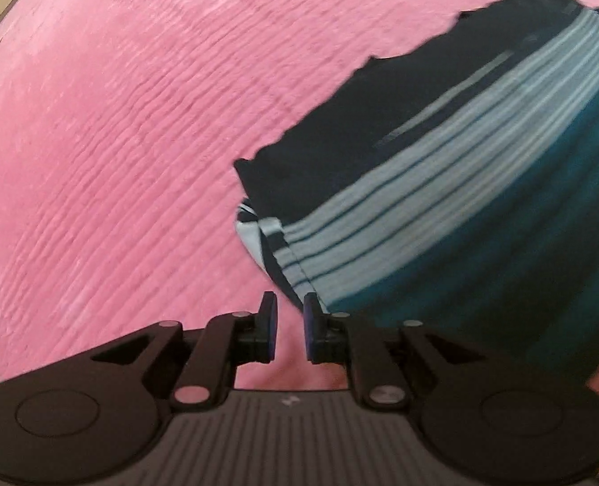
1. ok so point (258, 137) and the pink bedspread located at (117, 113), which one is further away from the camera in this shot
The pink bedspread located at (117, 113), it's more distant.
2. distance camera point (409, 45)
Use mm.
The depth is 269 millimetres.
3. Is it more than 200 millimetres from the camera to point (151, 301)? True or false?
true
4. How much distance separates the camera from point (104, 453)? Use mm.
Roughly 43 millimetres from the viewpoint.
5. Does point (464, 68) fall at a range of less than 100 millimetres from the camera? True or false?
false
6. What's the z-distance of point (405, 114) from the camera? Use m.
I'd estimate 0.233 metres.
